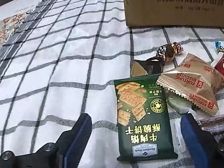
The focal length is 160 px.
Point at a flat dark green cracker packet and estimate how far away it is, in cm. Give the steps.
Position in the image: (144, 119)
Edge pixels: (117, 120), (168, 116)
Size in pixels = √((168 − 117)² + (120 − 116)²) = 51 px
Physical size ≈ 4.6 cm
Depth = focal length × physical size / size in pixels = 160 × 4.6 / 51 = 14.4 cm
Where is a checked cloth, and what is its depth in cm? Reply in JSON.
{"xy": [39, 59], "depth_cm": 23.1}
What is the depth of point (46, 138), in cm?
14.1
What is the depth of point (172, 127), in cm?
14.8
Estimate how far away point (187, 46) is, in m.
0.231
